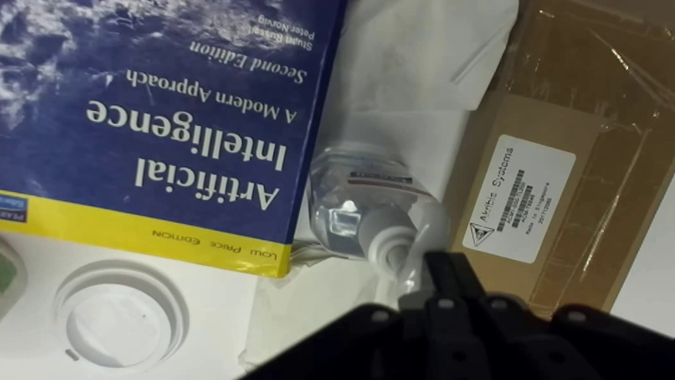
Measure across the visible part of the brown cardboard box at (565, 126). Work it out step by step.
Physical size ~ 13.1 cm
Edges: (489, 90), (671, 176)
Apparent size = sqrt((671 - 489)**2 + (176 - 90)**2) = 201 px
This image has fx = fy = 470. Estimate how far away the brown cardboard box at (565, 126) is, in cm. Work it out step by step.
Depth = focal length * physical size / apparent size = 470 * 13.1 / 201 = 30.6 cm
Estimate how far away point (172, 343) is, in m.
0.350
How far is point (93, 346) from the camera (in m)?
0.335
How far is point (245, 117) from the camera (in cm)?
27.2
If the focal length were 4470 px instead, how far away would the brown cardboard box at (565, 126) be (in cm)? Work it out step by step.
Depth = focal length * physical size / apparent size = 4470 * 13.1 / 201 = 291.3 cm
